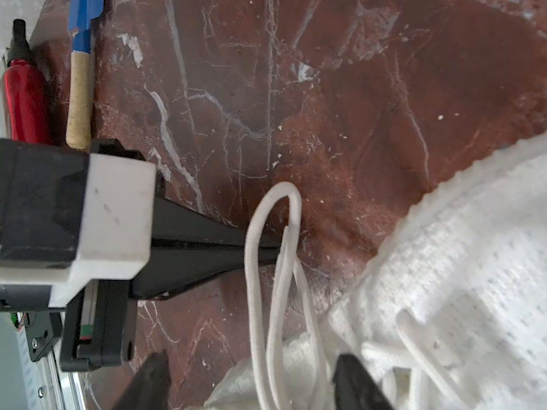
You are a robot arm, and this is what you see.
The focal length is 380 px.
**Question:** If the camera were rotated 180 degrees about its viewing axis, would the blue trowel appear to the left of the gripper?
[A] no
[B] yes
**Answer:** A

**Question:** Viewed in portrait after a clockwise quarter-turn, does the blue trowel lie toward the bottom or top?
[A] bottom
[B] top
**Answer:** B

